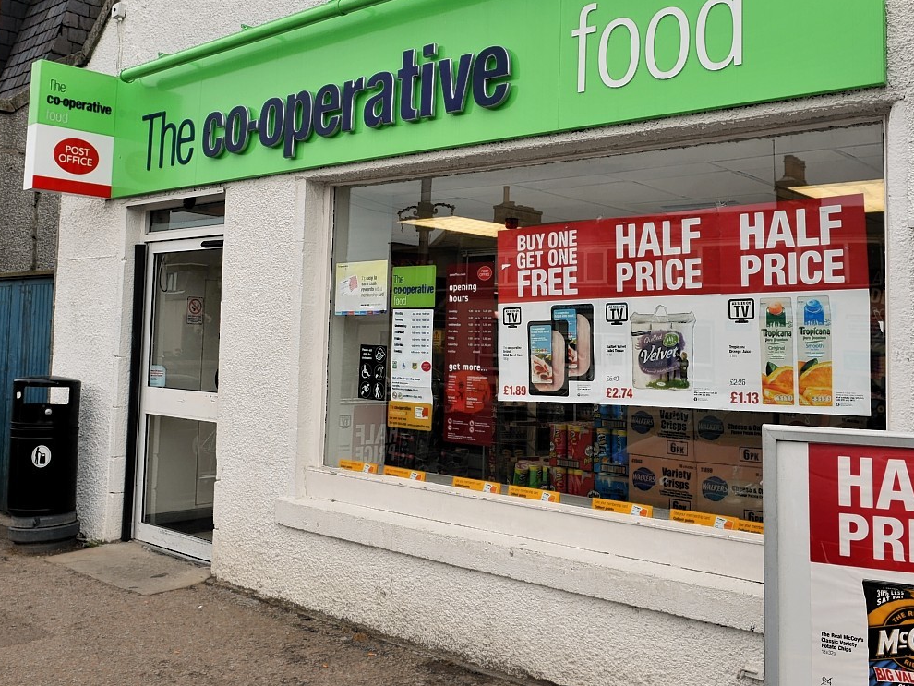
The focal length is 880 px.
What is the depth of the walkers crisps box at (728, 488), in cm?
408.2
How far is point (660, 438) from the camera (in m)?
4.305
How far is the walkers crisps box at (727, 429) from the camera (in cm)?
407.8
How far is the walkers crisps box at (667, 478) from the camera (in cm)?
430.9
